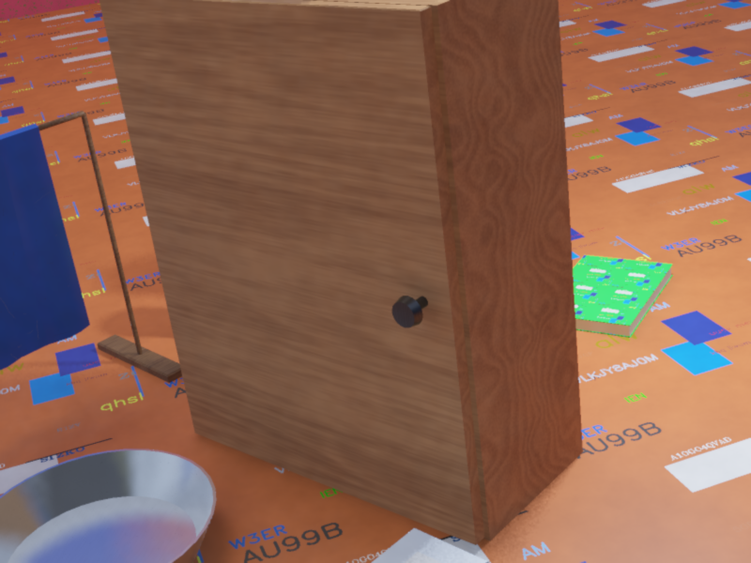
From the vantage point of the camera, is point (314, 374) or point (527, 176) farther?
point (314, 374)

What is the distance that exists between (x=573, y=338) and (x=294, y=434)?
0.299 m

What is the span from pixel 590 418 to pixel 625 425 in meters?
0.040

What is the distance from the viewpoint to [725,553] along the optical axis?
39.75 inches

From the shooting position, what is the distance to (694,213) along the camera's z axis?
66.63 inches

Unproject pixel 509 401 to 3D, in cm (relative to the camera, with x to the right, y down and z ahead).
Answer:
(12.2, 10.9, 104.3)

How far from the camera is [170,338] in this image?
5.017 ft

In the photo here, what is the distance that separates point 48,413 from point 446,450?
57.9 centimetres

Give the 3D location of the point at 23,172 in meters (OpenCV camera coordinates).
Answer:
(-0.396, -0.123, 1.293)

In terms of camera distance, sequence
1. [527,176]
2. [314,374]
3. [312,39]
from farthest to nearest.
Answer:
[314,374], [527,176], [312,39]

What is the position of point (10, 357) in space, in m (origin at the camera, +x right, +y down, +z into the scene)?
(-0.421, 0.087, 1.325)

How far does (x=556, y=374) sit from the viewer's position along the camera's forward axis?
1102 mm

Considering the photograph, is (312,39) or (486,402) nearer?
(312,39)

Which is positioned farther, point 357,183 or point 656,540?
point 656,540

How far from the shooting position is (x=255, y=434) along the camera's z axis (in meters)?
1.218

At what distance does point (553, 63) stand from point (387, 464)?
402mm

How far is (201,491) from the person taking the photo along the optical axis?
1140mm

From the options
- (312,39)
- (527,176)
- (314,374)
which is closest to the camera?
(312,39)

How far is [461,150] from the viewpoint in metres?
0.914

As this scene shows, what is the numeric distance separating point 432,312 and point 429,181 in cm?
12.1

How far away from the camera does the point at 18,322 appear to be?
1329mm

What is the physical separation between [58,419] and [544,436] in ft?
1.969

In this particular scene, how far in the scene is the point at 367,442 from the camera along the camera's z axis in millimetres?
1099
